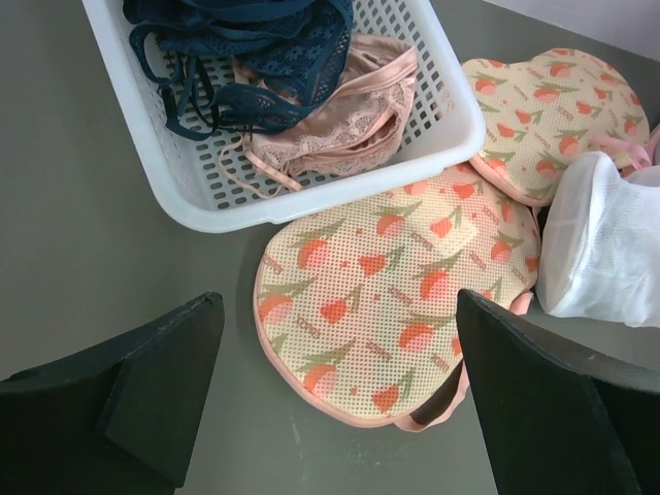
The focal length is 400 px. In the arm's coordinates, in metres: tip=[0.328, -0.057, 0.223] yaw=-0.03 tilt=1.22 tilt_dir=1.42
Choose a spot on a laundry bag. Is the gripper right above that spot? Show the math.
Laundry bag: pixel (361, 278)
Where the gripper would land: (268, 343)
Offset right in the picture ≈ 0.071 m
Offset up in the picture ≈ 0.053 m
Picture right, in the arm's axes = (cos(yaw), sin(yaw)) = (cos(-0.03), sin(-0.03)) = (1.000, -0.030)
Picture up, in the arm's axes = (-sin(yaw), cos(yaw)) = (0.030, 1.000)
Move = offset right · picture right + offset up · picture up = 0.071 · (1.000, -0.030) + 0.053 · (0.030, 1.000) = (0.073, 0.051) m
New position = tip + move = (0.328, -0.057) + (0.073, 0.051) = (0.401, -0.006) m
Distance to move = √(0.073² + 0.051²) = 0.089 m
Lined up (within 0.02 m)? 0.089 ≥ 0.02, so no
